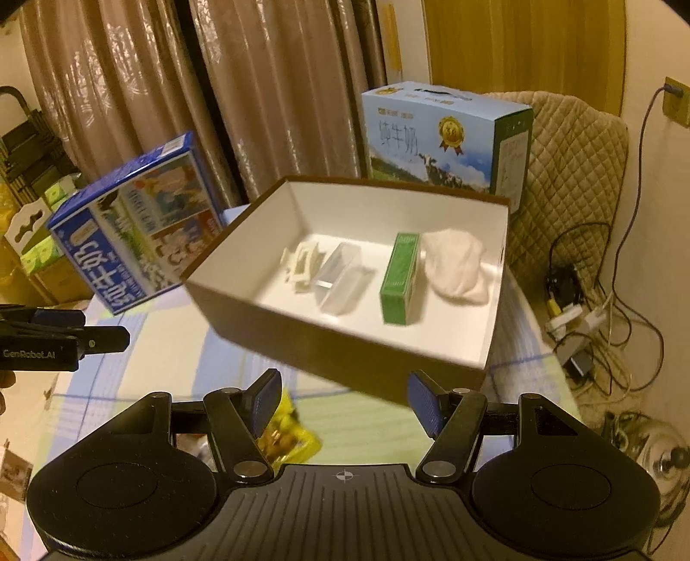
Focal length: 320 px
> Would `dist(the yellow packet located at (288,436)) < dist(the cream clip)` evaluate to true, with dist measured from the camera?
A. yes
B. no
A.
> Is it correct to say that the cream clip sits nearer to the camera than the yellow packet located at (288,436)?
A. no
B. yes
A.
